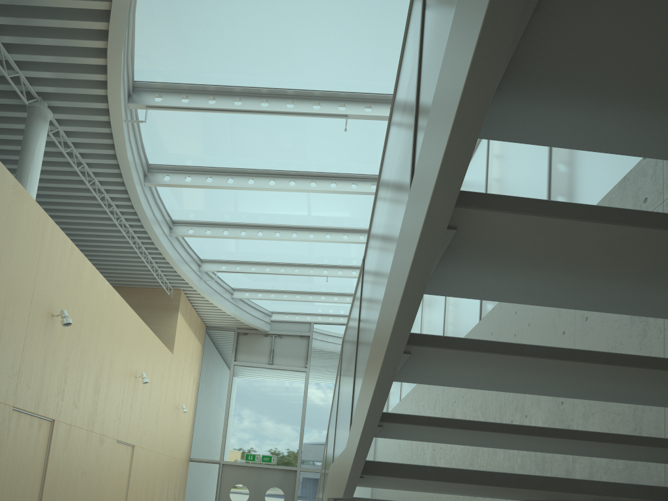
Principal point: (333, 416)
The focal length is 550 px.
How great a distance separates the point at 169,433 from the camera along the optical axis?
11.9 metres

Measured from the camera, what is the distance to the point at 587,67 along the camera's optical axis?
0.96 metres

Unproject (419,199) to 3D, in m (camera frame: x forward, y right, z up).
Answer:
(1.18, 0.18, 0.46)

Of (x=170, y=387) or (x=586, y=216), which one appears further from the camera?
(x=170, y=387)

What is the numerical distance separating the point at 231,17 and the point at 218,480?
10492 mm

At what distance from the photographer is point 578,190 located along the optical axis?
4.02 m

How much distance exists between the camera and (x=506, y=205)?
1.15m

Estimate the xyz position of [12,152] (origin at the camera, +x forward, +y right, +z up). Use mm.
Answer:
(6874, -3985, 3275)

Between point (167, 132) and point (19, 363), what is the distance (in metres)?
3.65

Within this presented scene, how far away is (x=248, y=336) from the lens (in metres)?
14.8

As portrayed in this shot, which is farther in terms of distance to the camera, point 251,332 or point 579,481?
point 251,332

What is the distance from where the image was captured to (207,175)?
8.05 meters

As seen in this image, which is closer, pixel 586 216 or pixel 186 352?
pixel 586 216

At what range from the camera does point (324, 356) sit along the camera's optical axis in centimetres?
1476

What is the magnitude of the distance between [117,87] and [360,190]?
3633 mm

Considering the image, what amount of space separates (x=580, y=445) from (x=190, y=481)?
42.1 feet

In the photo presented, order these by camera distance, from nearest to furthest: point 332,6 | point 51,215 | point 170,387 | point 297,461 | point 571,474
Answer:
point 571,474 < point 332,6 < point 51,215 < point 170,387 < point 297,461

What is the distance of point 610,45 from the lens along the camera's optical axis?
0.91 m

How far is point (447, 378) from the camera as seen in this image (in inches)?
76.6

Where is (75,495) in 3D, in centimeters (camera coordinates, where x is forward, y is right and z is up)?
(722, -337, -103)

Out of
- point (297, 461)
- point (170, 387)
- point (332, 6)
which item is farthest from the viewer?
point (297, 461)

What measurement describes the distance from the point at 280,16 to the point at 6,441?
4.92 m

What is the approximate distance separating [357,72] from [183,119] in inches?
89.8
